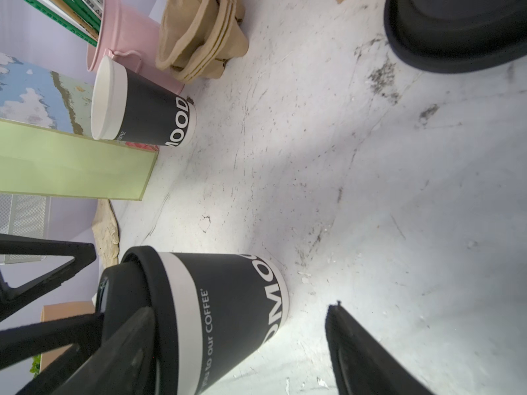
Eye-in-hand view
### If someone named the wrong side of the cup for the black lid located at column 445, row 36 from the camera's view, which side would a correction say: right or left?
right

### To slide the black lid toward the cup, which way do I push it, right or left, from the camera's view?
left

